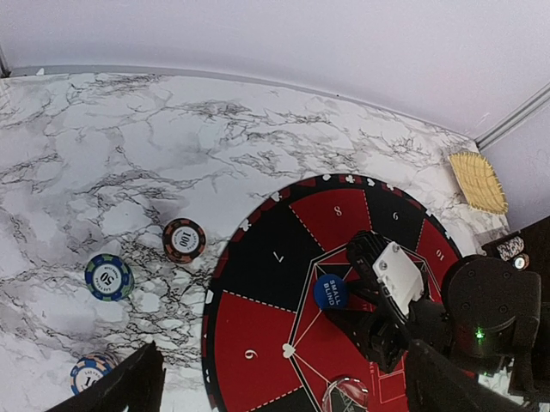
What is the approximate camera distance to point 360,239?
24.9cm

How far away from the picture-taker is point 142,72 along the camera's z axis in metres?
0.39

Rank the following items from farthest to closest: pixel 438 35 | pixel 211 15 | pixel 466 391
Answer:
pixel 438 35
pixel 211 15
pixel 466 391

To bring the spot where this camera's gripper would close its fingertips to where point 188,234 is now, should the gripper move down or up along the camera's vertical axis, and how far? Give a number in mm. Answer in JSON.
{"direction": "up", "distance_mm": 31}

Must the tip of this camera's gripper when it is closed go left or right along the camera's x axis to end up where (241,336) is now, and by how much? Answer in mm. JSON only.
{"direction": "left", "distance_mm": 43}

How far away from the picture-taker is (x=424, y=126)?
60.6cm

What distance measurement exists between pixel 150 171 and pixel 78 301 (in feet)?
0.57

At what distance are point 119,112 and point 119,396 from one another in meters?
0.38

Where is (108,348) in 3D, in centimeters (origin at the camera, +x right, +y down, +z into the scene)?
(-17.3, 13.7, 23.6)

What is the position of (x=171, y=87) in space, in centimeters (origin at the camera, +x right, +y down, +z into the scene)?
(-16.5, -19.0, 39.2)

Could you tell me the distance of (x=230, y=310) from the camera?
0.975 ft

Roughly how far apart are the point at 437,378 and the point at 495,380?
56.4 centimetres

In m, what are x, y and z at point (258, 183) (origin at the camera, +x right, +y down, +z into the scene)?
(-0.029, -0.037, 0.377)

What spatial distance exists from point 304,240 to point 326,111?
0.835 feet

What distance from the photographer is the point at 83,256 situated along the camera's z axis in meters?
0.26

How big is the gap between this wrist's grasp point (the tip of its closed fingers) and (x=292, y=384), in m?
0.24

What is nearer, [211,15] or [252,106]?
[211,15]

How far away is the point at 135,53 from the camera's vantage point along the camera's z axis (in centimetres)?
37.2

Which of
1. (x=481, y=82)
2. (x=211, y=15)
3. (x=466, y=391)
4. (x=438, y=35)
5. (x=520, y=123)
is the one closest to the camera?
(x=466, y=391)

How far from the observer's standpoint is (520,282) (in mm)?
147

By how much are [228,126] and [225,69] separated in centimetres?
12.6

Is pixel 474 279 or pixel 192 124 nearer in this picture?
pixel 474 279

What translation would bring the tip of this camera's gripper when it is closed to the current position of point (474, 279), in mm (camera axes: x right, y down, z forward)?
(136, -5, 77)

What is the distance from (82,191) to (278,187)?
250 millimetres

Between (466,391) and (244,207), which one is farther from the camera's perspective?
(244,207)

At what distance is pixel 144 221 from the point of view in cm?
30.4

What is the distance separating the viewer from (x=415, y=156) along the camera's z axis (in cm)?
53.8
